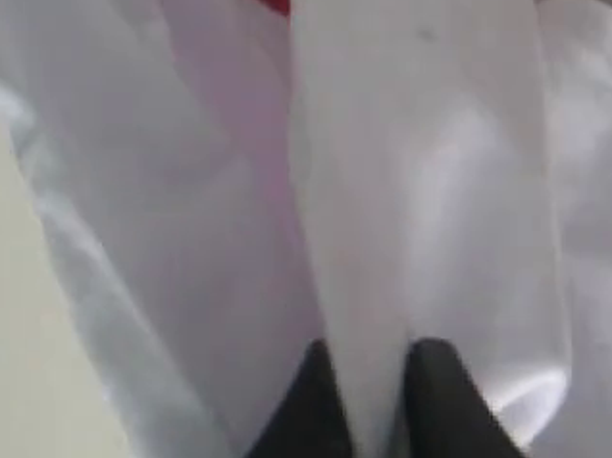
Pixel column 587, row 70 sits 27.8 centimetres from the camera.
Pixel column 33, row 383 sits 32.0 centimetres from the camera.
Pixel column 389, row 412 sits 10.0 centimetres from the camera.
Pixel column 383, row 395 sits 10.2 centimetres from the camera.
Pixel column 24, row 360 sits 31.9 centimetres from the camera.
